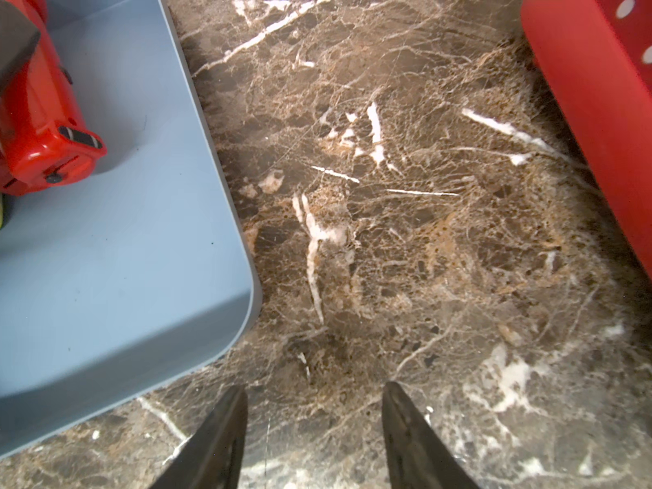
If I'm looking through this camera, how far away is the surface at (503, 142) (inches)? 6.5 inches
Please compare the surface at (430, 24) and the surface at (409, 319) and say which is nearer to the camera. the surface at (409, 319)
How far away does the surface at (141, 175) sit from the point where this was shot (inches)? 6.6 inches
What distance separates the surface at (463, 67) from the camera (inches)? 7.0 inches
What's the range from the camera to the surface at (336, 115) (inches)? 6.9 inches
